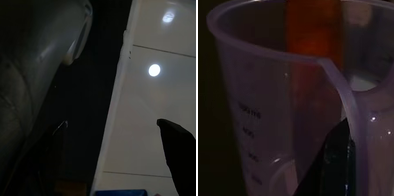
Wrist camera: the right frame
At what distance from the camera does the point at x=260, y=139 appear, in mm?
137 millimeters
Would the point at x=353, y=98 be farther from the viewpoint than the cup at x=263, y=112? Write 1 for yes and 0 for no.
0
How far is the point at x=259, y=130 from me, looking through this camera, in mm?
135 millimeters
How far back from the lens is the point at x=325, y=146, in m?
0.083 meters
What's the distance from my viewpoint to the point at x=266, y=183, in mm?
147 millimeters
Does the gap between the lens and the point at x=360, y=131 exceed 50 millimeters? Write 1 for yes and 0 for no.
1
